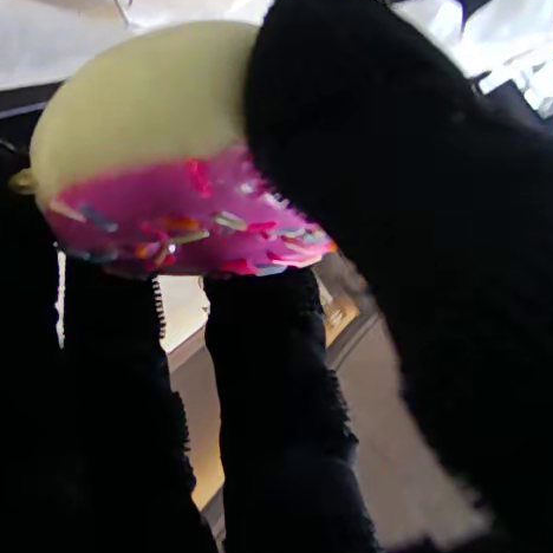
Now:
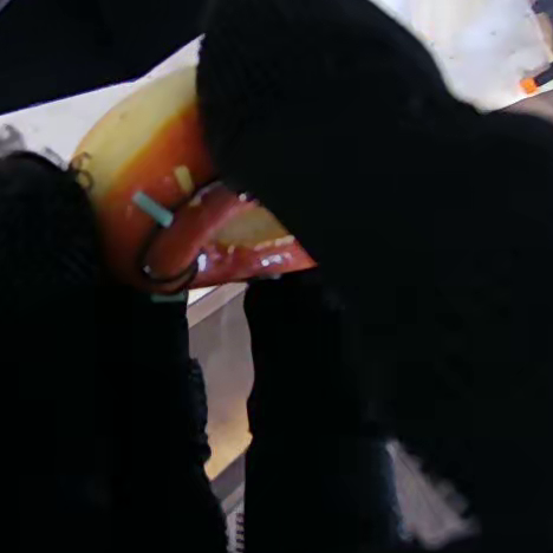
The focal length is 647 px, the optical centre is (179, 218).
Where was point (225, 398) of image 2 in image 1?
hidden
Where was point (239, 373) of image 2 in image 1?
hidden
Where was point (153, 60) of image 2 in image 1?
out of view
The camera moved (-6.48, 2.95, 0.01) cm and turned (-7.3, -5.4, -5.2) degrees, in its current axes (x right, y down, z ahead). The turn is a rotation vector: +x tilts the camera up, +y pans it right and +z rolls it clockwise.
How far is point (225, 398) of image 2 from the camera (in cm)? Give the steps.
Match in image 1: hidden, so can't triangulate
Depth ~ 54.7 cm
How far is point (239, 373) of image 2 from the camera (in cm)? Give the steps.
Match in image 1: hidden, so can't triangulate
Depth ~ 55.7 cm
